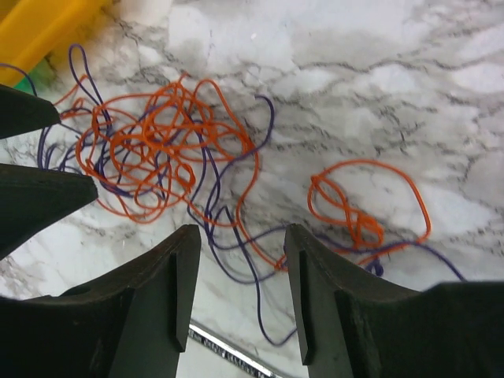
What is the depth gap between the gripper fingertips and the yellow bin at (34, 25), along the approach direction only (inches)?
About 5.4 in
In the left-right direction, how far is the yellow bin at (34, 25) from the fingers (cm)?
14.1 cm left
